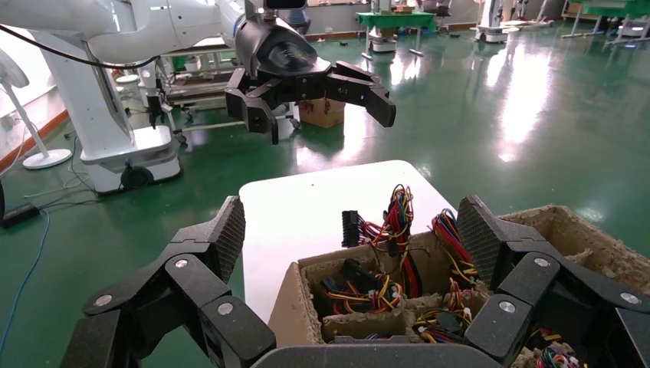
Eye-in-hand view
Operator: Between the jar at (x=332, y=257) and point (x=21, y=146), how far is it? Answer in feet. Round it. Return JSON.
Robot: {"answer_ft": null}
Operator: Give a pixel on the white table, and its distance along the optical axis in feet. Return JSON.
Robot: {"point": [306, 208], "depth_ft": 3}
